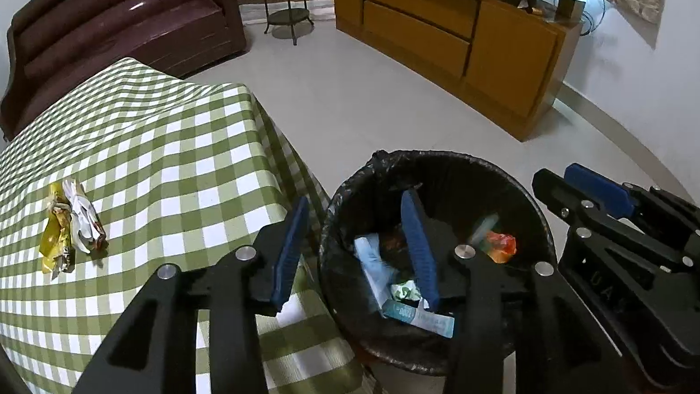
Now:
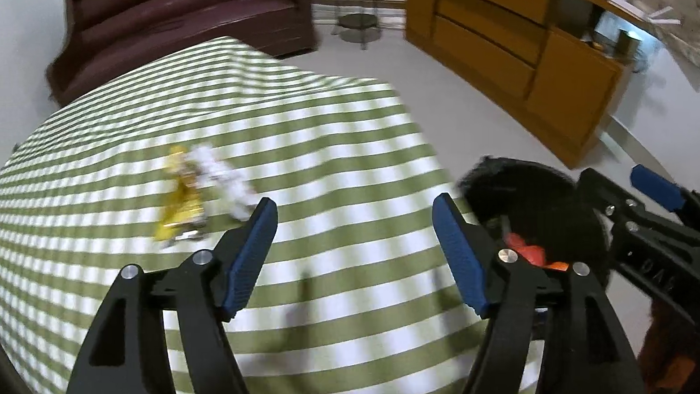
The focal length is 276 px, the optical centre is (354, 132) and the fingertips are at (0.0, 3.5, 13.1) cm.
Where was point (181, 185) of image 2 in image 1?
[57, 221]
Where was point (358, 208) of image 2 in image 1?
[173, 239]
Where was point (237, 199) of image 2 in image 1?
[79, 233]
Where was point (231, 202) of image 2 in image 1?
[77, 237]
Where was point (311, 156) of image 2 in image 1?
[147, 182]
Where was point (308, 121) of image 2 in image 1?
[153, 143]
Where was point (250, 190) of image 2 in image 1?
[95, 223]
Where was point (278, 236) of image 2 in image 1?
[109, 268]
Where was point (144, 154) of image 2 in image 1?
[42, 192]
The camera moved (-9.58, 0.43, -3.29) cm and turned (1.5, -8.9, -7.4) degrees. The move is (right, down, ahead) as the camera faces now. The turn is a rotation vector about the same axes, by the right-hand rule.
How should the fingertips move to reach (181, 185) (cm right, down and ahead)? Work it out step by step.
Same point in image 1: (57, 221)
Lens distortion: too large to triangulate
Depth by eye: about 17.1 cm
Right of the camera: about -12.7 cm
Down from the camera: about 3.9 cm
From the fingertips = (right, down, depth) - fingertips = (-12.7, 3.9, 17.1) - (0.0, 3.5, 13.1) = (-12.7, 0.4, 4.0) cm
Between the fingers? no
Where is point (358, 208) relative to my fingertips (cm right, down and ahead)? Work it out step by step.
Same point in image 1: (173, 239)
Lens distortion: too large to triangulate
Depth by eye: about 17.4 cm
Right of the camera = (x - centre x) * depth / focal length = (358 - 354) * 17.4 / 276 = 0.3 cm
Down from the camera = (y - centre y) * depth / focal length = (208 - 132) * 17.4 / 276 = 4.8 cm
From the fingertips = (right, down, depth) - fingertips = (0.3, 4.8, 17.4) - (0.0, 3.5, 13.1) = (0.3, 1.3, 4.3) cm
Between the fingers? no
